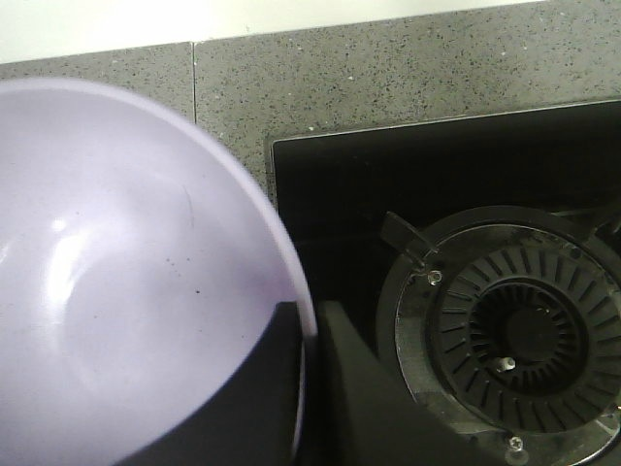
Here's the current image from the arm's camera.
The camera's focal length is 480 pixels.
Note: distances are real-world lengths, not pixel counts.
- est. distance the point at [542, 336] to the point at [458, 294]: 52 millimeters
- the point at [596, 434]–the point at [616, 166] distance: 184 millimeters
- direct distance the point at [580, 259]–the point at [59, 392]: 305 millimeters
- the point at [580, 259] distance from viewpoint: 315 millimeters
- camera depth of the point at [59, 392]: 147 millimeters
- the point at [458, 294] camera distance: 295 millimeters
